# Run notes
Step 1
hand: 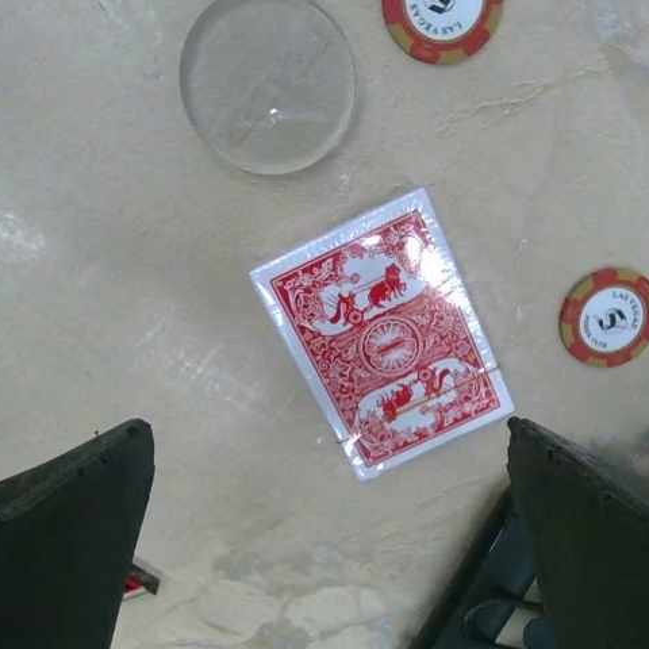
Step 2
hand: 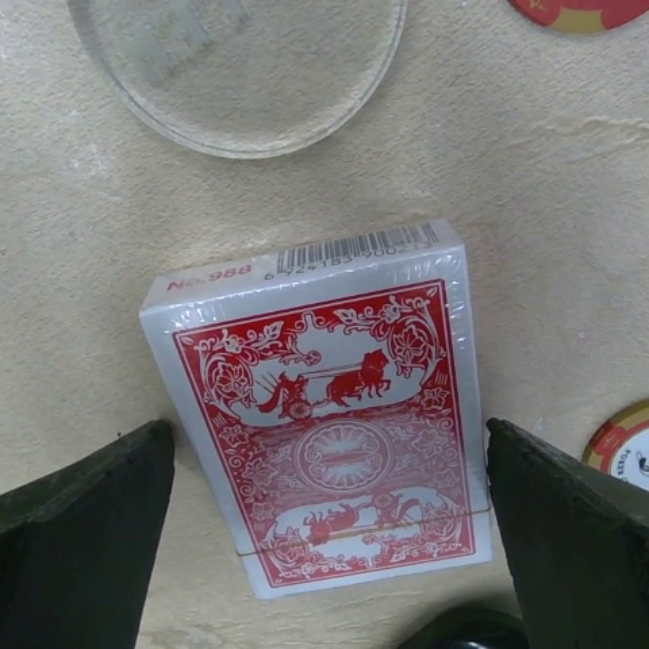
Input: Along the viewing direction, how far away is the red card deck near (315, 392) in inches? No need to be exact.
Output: 5 in
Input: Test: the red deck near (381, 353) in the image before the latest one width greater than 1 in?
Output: yes
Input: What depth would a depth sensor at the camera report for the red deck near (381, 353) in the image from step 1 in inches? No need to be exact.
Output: 9 in
